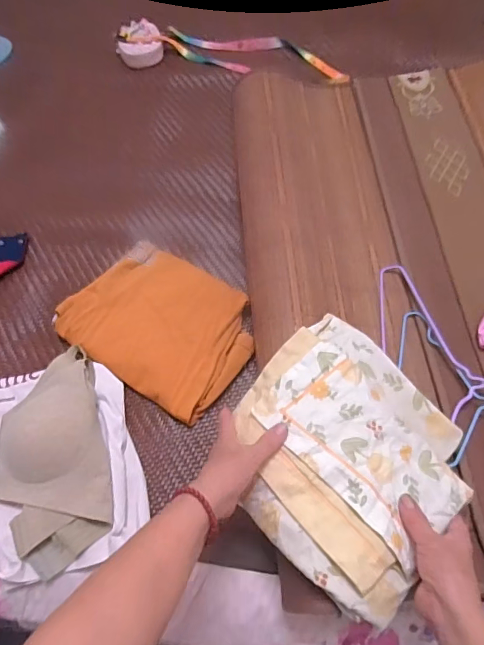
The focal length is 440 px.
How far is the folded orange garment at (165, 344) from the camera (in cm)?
71.1
